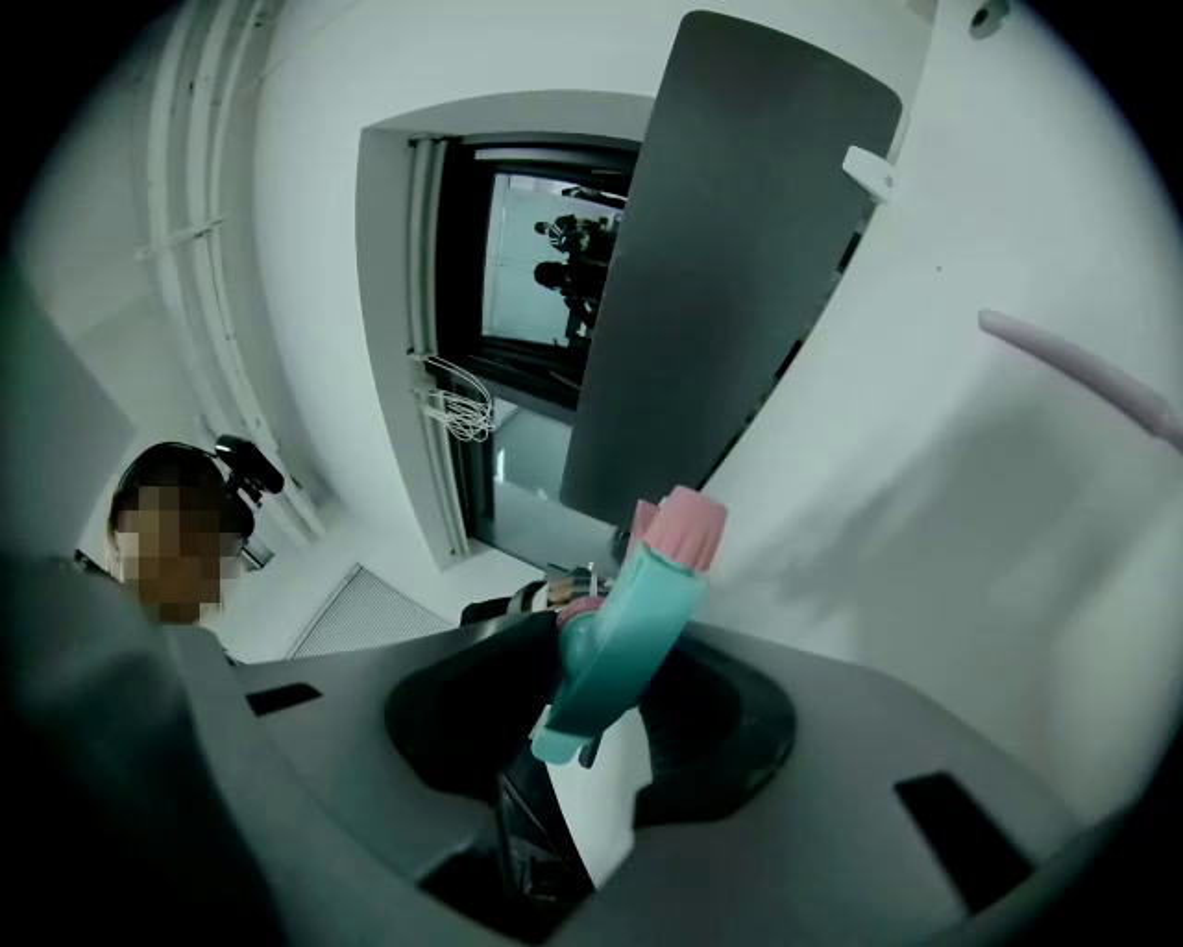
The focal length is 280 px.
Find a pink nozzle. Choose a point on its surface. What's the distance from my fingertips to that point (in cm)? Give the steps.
Where the fingertips would meet: pixel (579, 614), depth: about 10.7 cm
Pink nozzle: pixel (682, 528), depth: about 6.4 cm
Ahead = object depth - fingertip depth = 6.4 - 10.7 = -4.3 cm
Right of the fingertips: about 2.7 cm
Down from the fingertips: about -4.2 cm
Straight-line distance = sqrt(ahead^2 + right^2 + down^2) = sqrt((-4.3)^2 + 2.7^2 + (-4.2)^2) = 6.6 cm
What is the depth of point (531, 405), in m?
0.932
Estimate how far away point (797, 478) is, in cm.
22.6
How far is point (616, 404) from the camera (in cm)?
39.8
